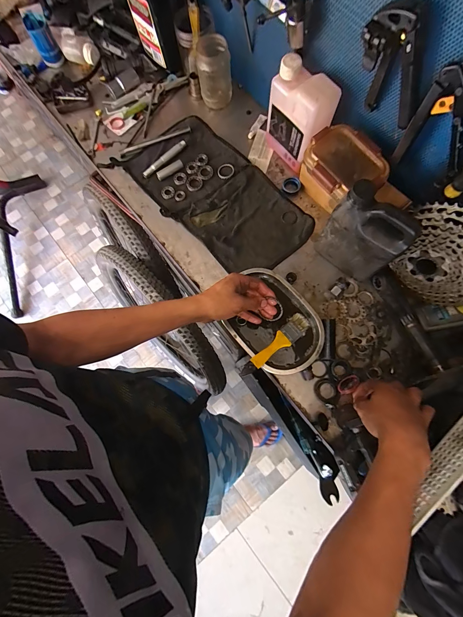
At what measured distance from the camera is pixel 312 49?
48.7cm

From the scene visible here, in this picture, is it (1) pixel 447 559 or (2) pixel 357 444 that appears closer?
(1) pixel 447 559

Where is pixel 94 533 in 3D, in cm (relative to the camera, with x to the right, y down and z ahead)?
(-9.6, 15.8, 19.1)

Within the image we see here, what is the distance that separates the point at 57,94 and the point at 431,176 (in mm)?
848

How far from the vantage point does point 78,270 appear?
57.44 inches

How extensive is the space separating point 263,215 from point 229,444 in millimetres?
539

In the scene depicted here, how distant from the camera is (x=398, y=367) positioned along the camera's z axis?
525mm

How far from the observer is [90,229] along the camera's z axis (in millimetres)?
1526

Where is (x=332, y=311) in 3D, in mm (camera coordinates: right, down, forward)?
(208, 7, 563)

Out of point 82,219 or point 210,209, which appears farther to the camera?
point 82,219

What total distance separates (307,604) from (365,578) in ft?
0.212

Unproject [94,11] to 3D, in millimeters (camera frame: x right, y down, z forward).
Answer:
(-339, -739, 679)

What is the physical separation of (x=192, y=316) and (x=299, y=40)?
0.525 m

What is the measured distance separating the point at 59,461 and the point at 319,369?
445 millimetres

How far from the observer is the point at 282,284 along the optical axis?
0.560 meters

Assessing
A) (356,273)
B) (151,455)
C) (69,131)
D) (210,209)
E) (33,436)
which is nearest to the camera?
(33,436)

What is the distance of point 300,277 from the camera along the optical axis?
1.911 ft

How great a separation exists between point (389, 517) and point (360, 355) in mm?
284

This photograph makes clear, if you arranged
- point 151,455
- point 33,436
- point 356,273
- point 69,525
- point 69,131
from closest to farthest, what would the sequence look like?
point 69,525
point 33,436
point 151,455
point 356,273
point 69,131

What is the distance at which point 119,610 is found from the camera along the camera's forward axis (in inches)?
6.59

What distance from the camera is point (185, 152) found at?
2.102 ft

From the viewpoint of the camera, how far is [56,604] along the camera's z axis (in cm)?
14.7
